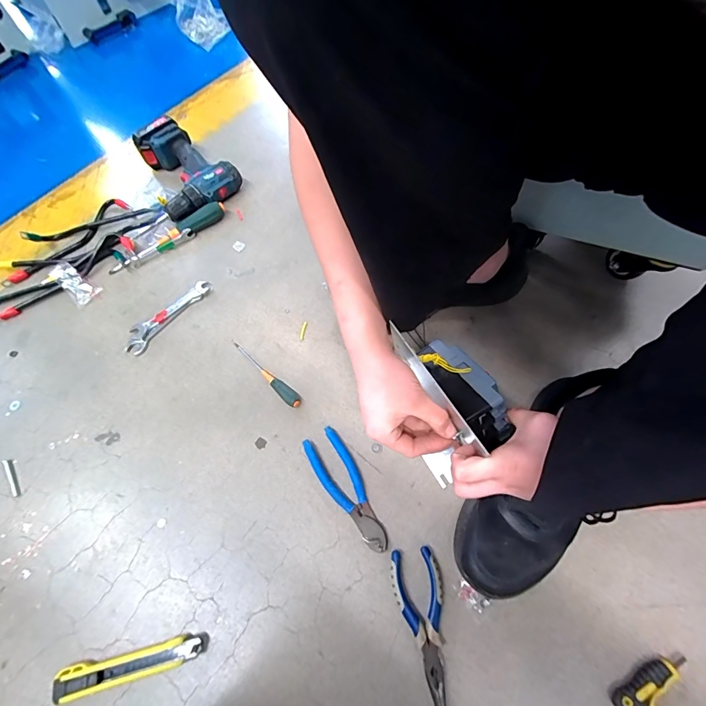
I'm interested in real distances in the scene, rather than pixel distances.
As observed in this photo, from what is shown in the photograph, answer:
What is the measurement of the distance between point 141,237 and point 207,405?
359 mm

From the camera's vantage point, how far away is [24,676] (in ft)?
1.375

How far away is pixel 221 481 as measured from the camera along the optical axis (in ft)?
1.661

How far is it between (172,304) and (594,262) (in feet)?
2.313

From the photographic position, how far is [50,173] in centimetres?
109.6

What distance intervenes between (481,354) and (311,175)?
349mm

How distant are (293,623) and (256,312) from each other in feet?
1.420

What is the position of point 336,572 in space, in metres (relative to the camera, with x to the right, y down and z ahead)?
(-0.019, 0.265, 0.452)

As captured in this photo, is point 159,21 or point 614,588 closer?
point 614,588

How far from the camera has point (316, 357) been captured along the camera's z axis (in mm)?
580

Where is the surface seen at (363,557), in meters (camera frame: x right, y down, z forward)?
(0.013, 0.250, 0.457)

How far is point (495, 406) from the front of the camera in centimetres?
40.8

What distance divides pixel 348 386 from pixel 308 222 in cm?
24.2

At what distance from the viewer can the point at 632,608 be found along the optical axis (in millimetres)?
420

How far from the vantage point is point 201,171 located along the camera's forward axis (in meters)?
0.703

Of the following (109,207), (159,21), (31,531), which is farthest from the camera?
(159,21)

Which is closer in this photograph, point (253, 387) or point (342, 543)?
point (342, 543)

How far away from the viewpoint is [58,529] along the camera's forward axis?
490mm

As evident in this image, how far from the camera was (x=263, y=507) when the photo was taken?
488 millimetres

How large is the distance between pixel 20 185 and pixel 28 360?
75.6cm

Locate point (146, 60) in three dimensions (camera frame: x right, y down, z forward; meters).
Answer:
(-0.556, -0.788, 1.027)

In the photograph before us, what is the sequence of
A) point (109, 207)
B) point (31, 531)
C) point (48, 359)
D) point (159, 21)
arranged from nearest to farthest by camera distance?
point (31, 531) → point (48, 359) → point (109, 207) → point (159, 21)

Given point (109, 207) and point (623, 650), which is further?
point (109, 207)
